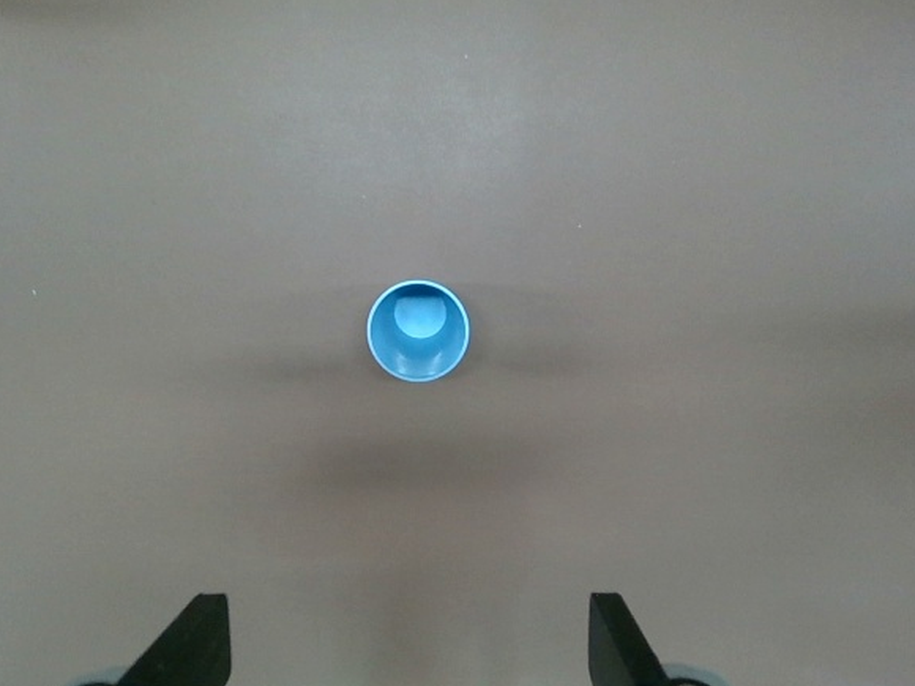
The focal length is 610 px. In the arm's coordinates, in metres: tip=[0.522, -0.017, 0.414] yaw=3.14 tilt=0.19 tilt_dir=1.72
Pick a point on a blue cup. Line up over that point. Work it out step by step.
Blue cup: pixel (418, 322)
Spot straight below the gripper: (424, 322)
Offset right in the image ≈ -0.006 m
Offset up in the image ≈ 0.000 m
Image right, in the arm's axes = (cos(yaw), sin(yaw)) = (cos(3.14), sin(3.14)) = (-1.000, 0.002)
Image up, in the arm's axes = (-sin(yaw), cos(yaw)) = (-0.002, -1.000)
Move = offset right × image right + offset up × image up = -0.006 × (-1.000, 0.002) + 0.000 × (-0.002, -1.000) = (0.006, 0.000) m
New position = tip + move = (0.522, -0.017) + (0.006, 0.000) = (0.528, -0.017) m
Distance to move = √(0.006² + 0.000²) = 0.006 m
Already lined up (within 0.02 m)? 0.006 < 0.02, so yes
